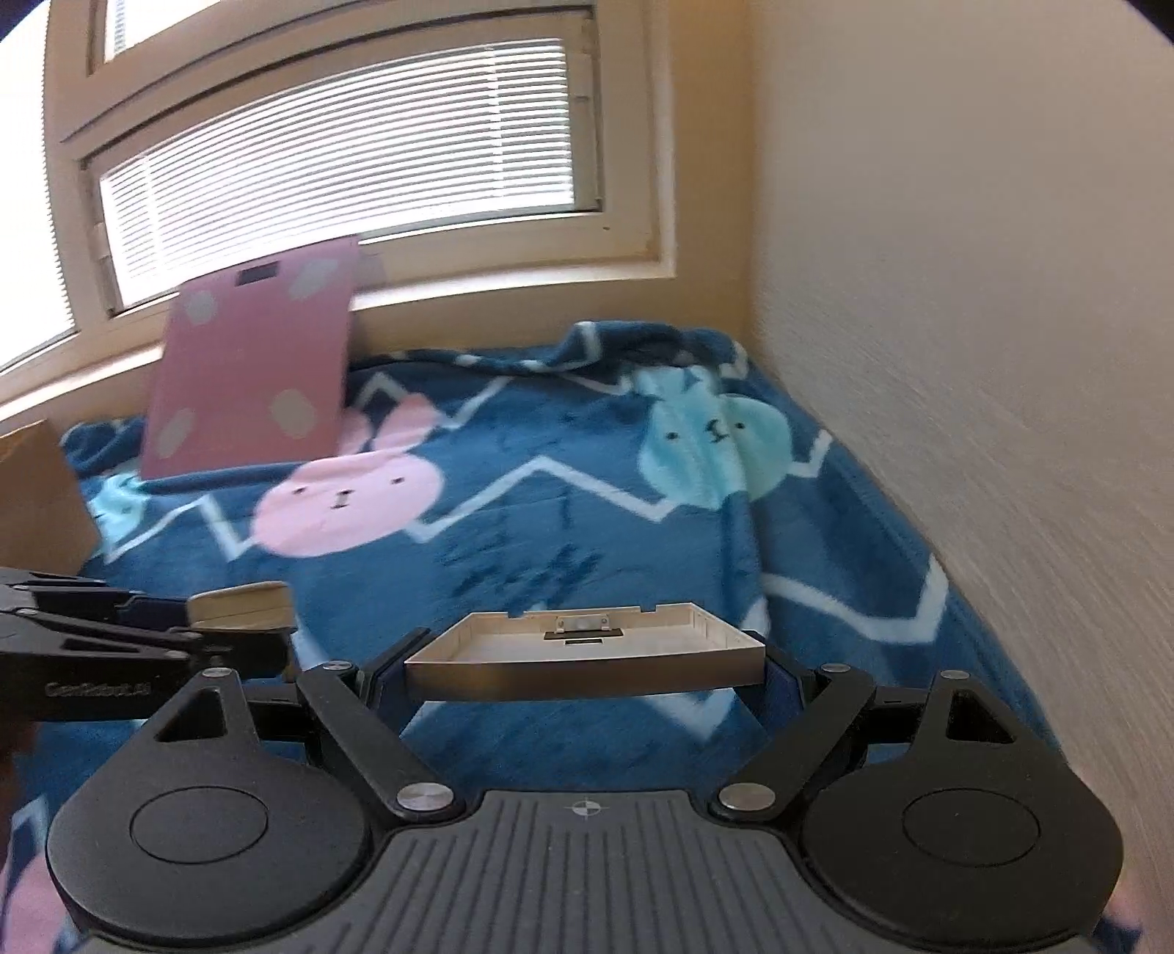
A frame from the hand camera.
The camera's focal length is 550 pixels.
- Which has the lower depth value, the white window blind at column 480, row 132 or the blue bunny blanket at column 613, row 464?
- The closer one is the blue bunny blanket.
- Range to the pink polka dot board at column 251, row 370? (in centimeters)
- I'd say 46.4 cm.
